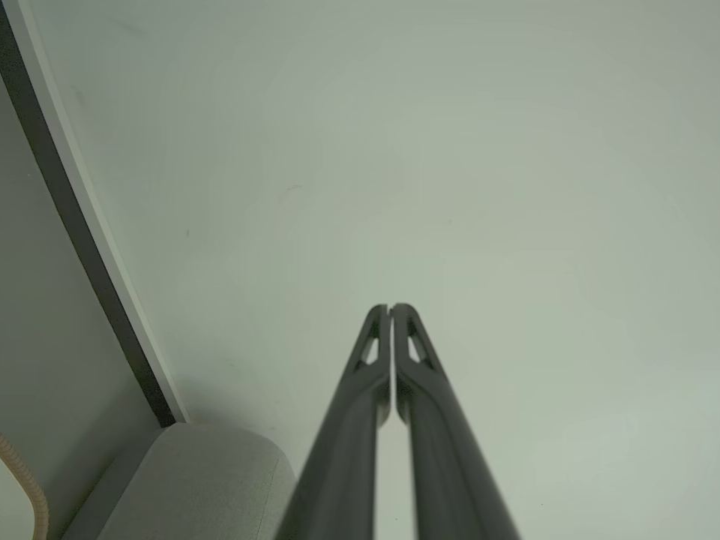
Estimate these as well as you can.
Operator: Can you estimate how far the spot at [274, 120] is from the spot at [403, 118]? (Unit: centimetres) Just the number.
Robot: 17.3
Operator: Please report the distance between the lens and the spot at [403, 118]. (Unit: centimetres) Just the number.
Robot: 49.3
Operator: What's the as-the-crow-flies distance from the spot at [209, 127] to the spot at [693, 206]? (Unit: centimetres) Just the number.
Robot: 71.7
Operator: Say the depth of the spot at [45, 184]. (Unit: centimetres) Just the number.
Robot: 56.6
Operator: How far does the spot at [523, 124] sit from the spot at [606, 259]? (Unit: centimetres) Just the number.
Robot: 26.9
Operator: Which of the spot at [606, 259] and the spot at [523, 124] is at the front, depth-wise?
Robot: spot at [523, 124]
Operator: Say whether the spot at [209, 127] is located less than 20 centimetres from the camera that shot this.
Robot: Nope.
